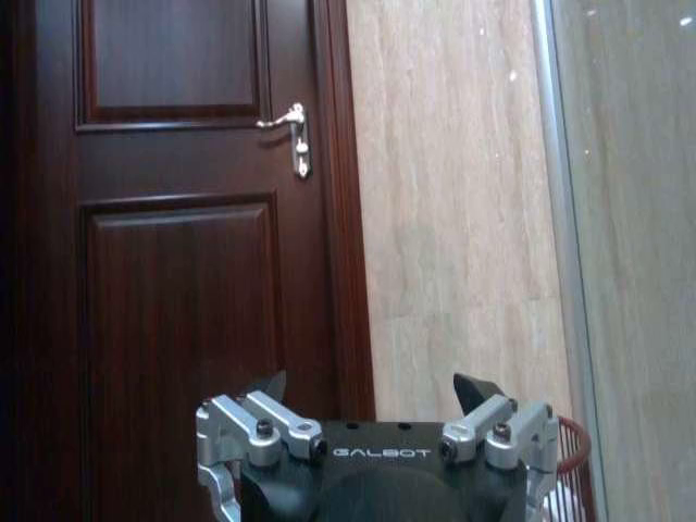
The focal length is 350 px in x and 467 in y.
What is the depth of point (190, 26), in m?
0.871
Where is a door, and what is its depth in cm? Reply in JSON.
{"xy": [185, 249], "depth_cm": 82.0}
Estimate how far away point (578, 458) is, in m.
0.594
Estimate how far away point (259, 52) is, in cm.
89.3
